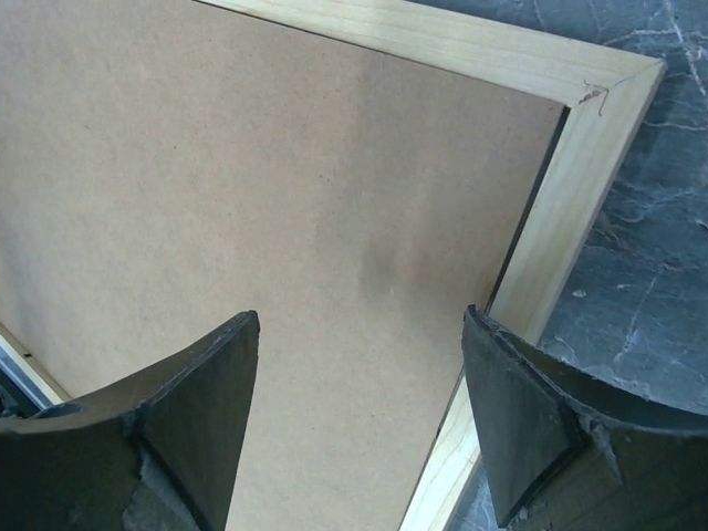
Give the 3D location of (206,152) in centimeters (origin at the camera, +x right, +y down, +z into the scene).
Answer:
(-6.7, -5.1, 21.8)

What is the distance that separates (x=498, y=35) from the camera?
133mm

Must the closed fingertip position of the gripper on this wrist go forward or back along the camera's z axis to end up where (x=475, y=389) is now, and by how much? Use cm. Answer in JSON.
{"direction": "back", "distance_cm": 1.9}

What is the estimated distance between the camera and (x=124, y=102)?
0.246 meters

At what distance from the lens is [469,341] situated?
138mm

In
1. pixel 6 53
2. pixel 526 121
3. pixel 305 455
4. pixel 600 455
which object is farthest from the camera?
pixel 6 53

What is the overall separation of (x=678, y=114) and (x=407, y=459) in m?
0.151

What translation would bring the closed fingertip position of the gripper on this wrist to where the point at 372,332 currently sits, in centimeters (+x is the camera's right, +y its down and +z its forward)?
(0.5, 0.9, 3.7)

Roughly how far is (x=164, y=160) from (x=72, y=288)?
156 millimetres

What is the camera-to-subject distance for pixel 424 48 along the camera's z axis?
147 millimetres

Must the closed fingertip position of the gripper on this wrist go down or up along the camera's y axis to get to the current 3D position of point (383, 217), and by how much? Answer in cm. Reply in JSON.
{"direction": "up", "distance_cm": 3.4}

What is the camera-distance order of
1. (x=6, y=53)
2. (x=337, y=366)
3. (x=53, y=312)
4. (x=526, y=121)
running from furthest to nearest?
(x=53, y=312), (x=6, y=53), (x=337, y=366), (x=526, y=121)

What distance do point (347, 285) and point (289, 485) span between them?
0.393 feet

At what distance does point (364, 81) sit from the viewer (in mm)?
163

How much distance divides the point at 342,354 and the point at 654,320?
0.113 metres

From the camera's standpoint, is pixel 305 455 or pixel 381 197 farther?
pixel 305 455

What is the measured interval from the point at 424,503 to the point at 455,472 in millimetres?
24

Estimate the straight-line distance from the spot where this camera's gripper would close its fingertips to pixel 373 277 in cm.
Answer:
3.4

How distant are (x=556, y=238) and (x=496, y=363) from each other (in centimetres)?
4.8

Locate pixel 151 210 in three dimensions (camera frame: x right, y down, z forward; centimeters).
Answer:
(-10.7, -2.9, 25.4)

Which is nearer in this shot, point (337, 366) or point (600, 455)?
point (600, 455)

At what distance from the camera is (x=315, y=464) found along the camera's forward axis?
226 mm

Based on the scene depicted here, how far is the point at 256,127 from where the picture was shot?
197 millimetres

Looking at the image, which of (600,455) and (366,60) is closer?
(600,455)

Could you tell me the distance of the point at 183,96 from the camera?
0.716 ft

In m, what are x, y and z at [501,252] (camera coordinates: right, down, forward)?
(0.047, -0.004, 0.150)

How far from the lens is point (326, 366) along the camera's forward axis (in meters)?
0.205
